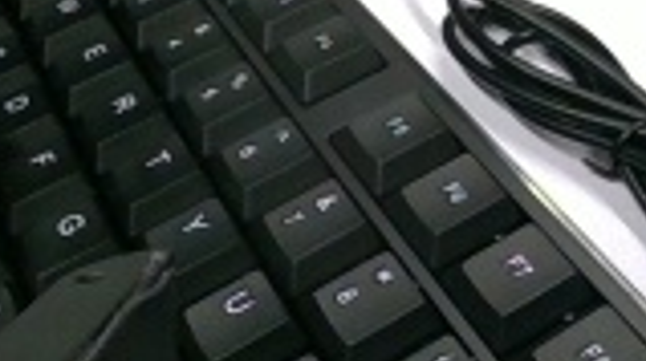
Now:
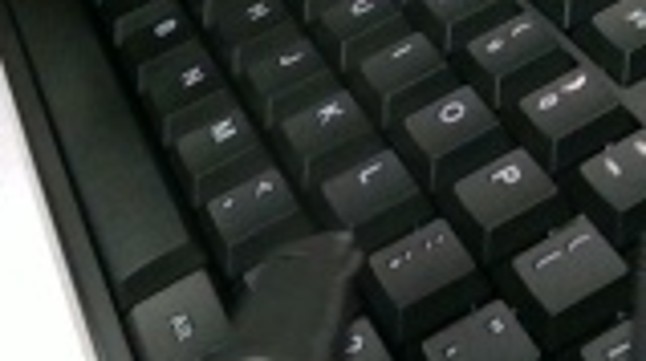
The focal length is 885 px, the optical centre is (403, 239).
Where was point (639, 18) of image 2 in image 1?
[597, 355]
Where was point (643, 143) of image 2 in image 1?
out of view
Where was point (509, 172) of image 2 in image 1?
out of view
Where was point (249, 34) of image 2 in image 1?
hidden
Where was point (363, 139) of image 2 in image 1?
out of view
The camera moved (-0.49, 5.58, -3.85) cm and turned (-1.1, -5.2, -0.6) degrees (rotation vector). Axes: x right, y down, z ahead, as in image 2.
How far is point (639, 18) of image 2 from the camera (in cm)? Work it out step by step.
In image 1: (597, 355)
Lens distortion: small
Without the rotation = (597, 355) rotated by (1.1, 5.2, 0.6) degrees = (681, 343)
Disparity in y = 343 - 18 = 325 px
Pixels from centre = 343 - 239 = 104 px
Depth = (focal length * move down - pixels from centre * move ahead) / disparity = (885 * 5.58 - 104 * (-3.85)) / 325 = (4938.3 - (-400.4)) / 325 = 5338.7 / 325 = 16.4 cm
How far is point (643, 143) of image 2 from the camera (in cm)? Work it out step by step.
In image 1: out of view, so can't triangulate
Depth by eye ~ 14.6 cm
